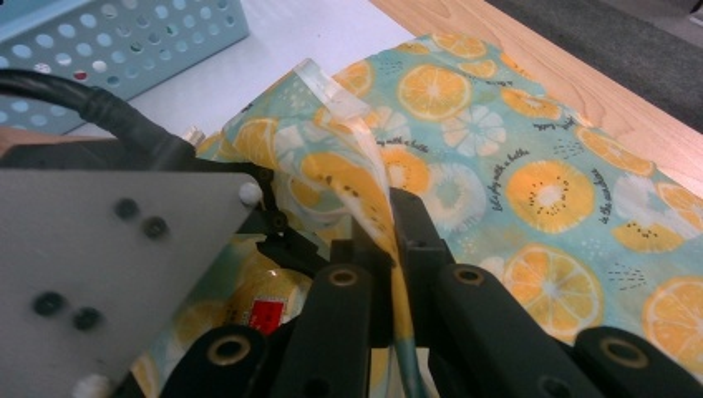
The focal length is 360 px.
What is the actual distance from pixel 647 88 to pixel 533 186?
1.122 metres

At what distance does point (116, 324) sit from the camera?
0.281 ft

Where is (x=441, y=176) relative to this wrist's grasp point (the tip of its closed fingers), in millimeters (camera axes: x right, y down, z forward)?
(50, -21, 121)

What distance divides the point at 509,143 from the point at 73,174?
9.16 inches

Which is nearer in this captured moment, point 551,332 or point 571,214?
point 551,332

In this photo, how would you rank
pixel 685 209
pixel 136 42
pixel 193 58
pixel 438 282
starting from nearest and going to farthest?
pixel 438 282 < pixel 685 209 < pixel 136 42 < pixel 193 58

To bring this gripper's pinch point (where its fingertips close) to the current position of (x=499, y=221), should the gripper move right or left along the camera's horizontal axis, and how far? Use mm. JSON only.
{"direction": "right", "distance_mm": 81}

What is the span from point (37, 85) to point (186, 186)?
62 mm

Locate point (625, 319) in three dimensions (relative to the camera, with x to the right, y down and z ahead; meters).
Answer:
(0.144, 0.064, 0.188)

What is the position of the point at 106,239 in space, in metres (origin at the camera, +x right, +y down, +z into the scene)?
(-0.057, 0.010, 0.083)

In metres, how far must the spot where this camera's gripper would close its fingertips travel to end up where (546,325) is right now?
0.137

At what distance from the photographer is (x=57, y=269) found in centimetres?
7.7

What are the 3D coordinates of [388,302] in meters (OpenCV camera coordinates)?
(0.009, 0.024, 0.082)

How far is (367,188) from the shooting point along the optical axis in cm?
9.7

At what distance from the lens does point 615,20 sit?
115.1 centimetres

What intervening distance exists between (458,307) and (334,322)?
0.022m

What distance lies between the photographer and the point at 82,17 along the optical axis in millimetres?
237

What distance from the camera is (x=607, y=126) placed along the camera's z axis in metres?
0.261

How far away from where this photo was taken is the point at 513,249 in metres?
0.208

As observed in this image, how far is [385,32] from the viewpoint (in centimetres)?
31.1

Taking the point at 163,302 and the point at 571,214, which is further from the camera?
the point at 571,214

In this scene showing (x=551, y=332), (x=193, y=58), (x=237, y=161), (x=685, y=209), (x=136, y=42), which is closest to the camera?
(x=237, y=161)

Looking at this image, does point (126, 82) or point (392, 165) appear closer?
point (392, 165)

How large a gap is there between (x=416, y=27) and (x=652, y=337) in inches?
11.44

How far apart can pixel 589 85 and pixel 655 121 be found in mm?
52

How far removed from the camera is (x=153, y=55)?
0.284 meters

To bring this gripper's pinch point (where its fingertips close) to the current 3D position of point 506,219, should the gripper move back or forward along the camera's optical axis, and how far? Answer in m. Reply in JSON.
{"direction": "forward", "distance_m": 0.104}
